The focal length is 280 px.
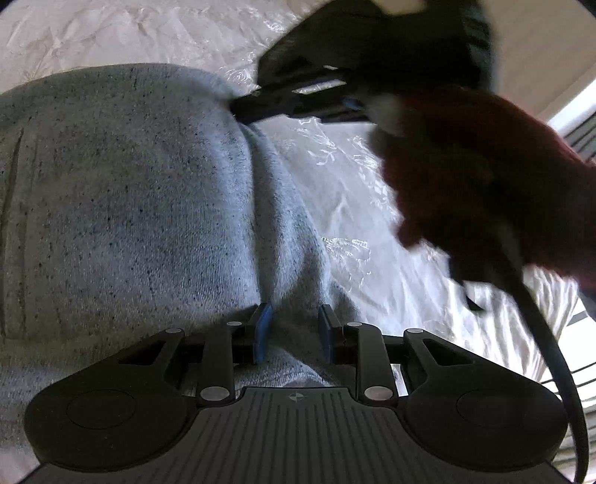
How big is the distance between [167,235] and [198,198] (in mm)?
24

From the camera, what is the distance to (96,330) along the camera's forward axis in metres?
0.08

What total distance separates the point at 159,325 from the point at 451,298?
0.23 metres

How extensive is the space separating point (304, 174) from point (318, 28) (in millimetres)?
111

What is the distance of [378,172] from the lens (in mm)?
248

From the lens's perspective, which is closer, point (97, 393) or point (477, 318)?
point (97, 393)

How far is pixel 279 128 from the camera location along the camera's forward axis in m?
0.21

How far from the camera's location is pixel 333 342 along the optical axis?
0.10m

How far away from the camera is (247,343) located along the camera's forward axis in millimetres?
92

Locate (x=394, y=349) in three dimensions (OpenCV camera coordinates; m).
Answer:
(0.034, 0.035, 0.087)

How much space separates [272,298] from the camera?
137 mm

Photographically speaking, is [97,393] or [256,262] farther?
[256,262]

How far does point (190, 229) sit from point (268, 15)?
1.575 feet

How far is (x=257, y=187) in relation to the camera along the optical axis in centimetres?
14.8

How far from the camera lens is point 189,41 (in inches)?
8.48

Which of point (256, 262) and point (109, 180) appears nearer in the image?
point (109, 180)

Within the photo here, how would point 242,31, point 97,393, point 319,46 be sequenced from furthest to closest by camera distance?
point 242,31 → point 319,46 → point 97,393

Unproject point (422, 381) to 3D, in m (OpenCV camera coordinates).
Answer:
(0.035, 0.037, 0.064)

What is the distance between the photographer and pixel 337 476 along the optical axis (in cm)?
3.6

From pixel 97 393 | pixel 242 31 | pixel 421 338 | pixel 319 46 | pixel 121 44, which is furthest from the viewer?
pixel 242 31

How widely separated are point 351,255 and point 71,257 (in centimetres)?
16.1

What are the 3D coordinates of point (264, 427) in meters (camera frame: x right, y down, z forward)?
(-0.007, 0.038, 0.049)

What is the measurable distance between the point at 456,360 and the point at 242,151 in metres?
0.14
